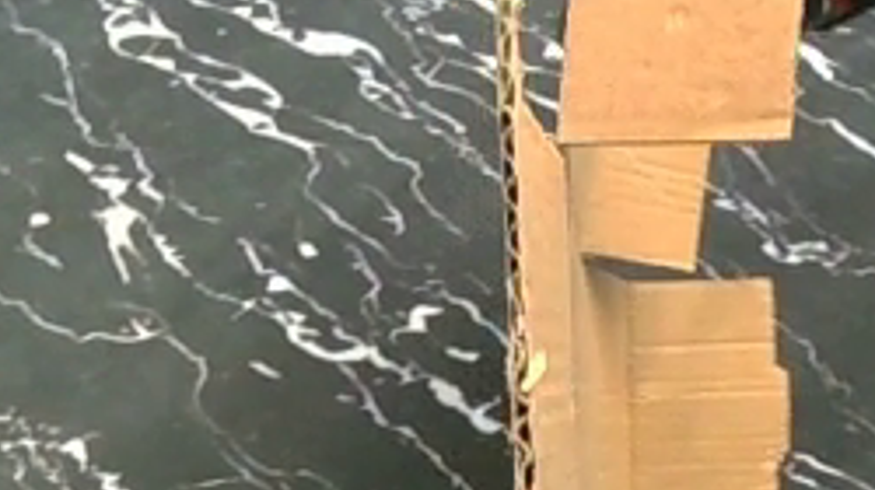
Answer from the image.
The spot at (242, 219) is 0.00 m above the tabletop.
